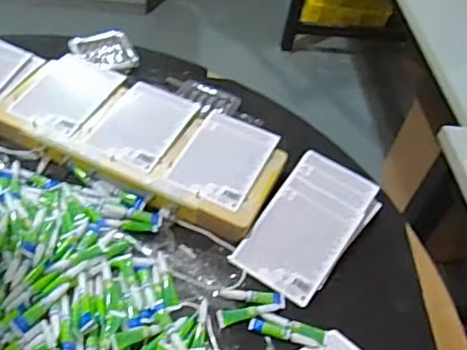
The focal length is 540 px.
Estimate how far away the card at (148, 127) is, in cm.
81.9
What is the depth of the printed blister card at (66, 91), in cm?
85.8
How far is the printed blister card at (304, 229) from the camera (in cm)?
74.7
